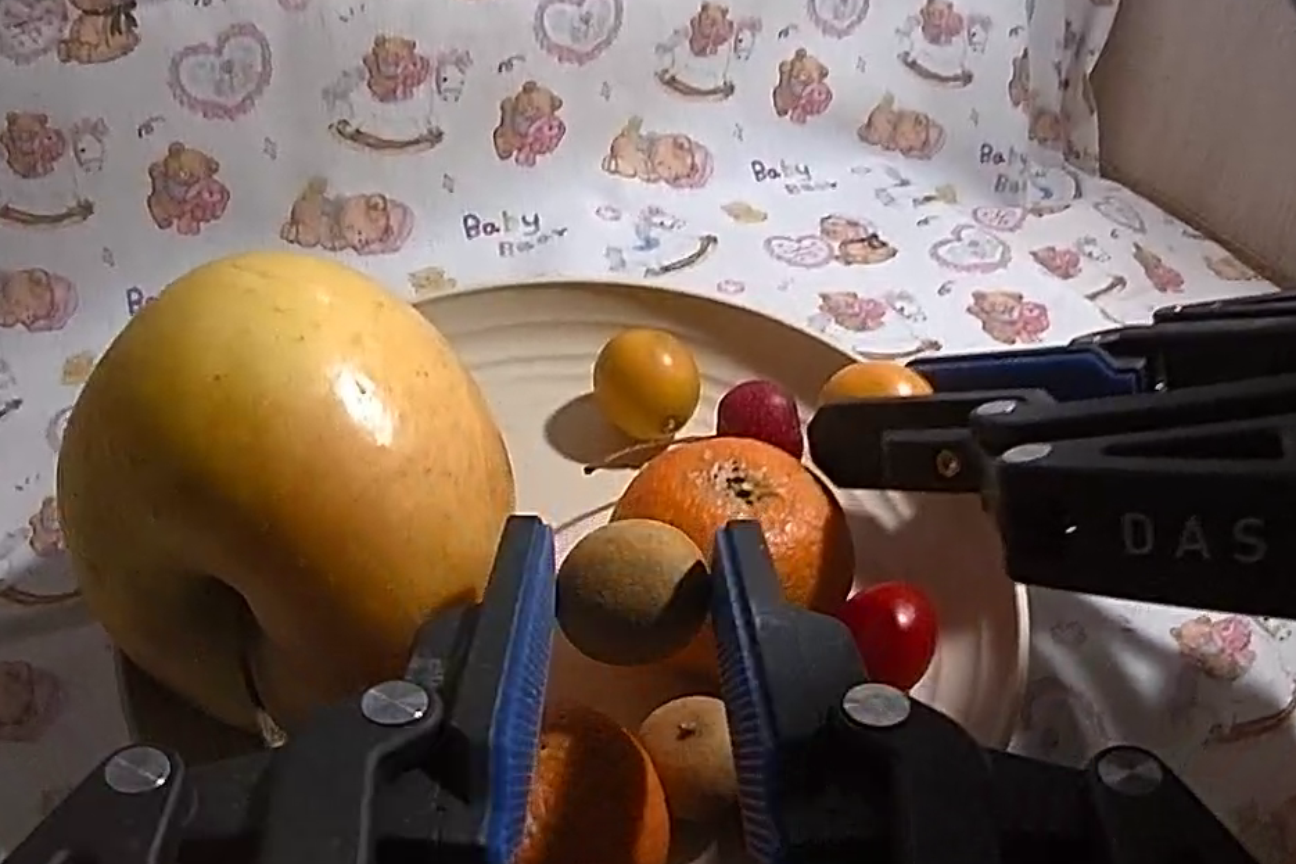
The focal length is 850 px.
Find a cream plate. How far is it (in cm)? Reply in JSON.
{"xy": [517, 341], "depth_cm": 24.9}
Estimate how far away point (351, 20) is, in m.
0.270
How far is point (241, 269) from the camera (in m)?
0.135
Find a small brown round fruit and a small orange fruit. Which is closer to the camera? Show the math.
Small brown round fruit: pixel (631, 594), depth: about 12.0 cm
Small orange fruit: pixel (873, 383), depth: about 17.1 cm
Comparison: 12.0 < 17.1
Answer: small brown round fruit
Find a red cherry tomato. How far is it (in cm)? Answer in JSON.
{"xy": [894, 633], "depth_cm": 15.9}
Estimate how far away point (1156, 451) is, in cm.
9.3
